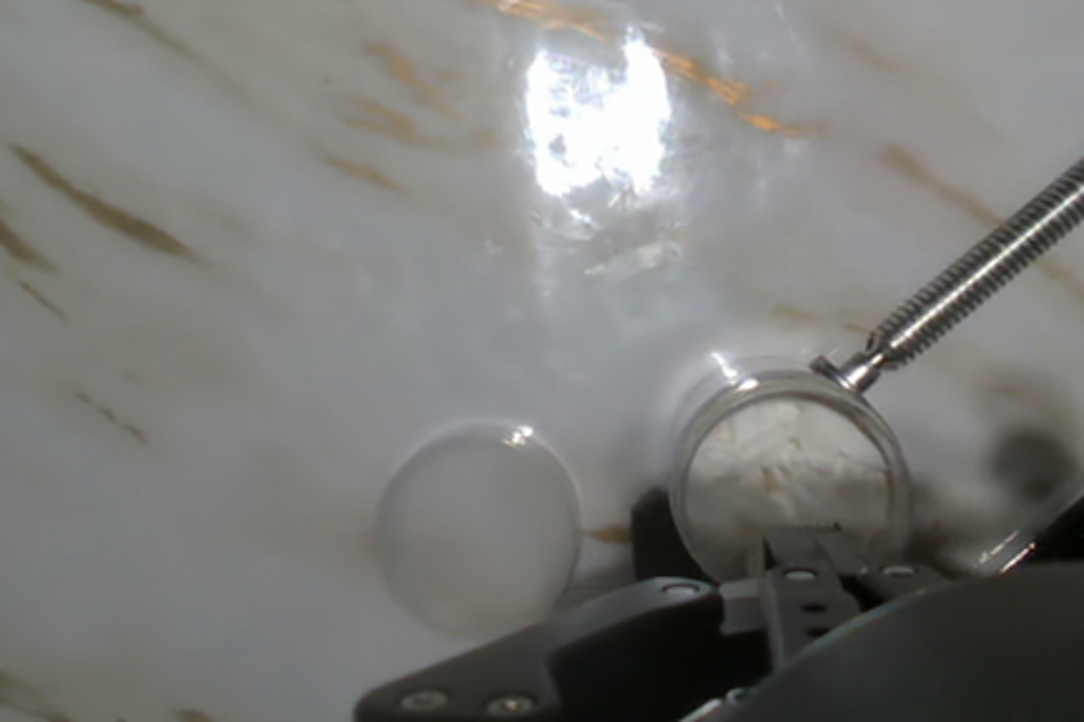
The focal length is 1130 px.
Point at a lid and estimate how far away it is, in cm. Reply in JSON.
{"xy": [480, 525], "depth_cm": 37.6}
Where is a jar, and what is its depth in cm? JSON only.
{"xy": [789, 470], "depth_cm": 32.2}
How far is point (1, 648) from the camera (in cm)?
37.9
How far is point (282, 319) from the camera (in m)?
0.377
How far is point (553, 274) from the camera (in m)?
0.376
